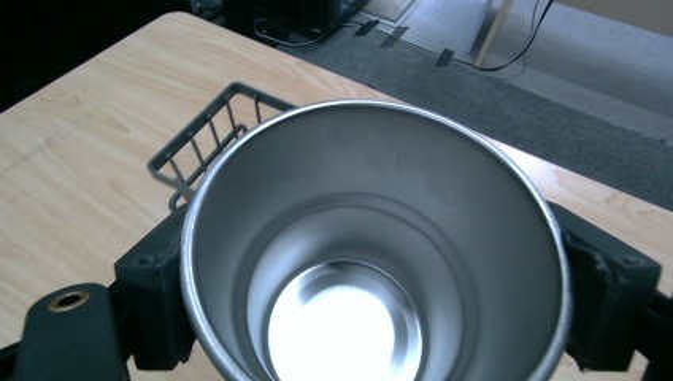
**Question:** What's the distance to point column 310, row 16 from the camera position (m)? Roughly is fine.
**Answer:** Approx. 1.50 m

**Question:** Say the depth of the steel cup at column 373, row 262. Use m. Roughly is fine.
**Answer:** Approx. 0.12 m

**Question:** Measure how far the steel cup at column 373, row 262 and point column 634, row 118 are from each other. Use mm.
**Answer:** Approx. 1728 mm

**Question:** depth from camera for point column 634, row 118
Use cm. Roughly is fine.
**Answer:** Approx. 135 cm

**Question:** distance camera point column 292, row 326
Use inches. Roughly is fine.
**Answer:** Approx. 4 in

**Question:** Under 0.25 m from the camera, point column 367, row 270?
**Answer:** Yes

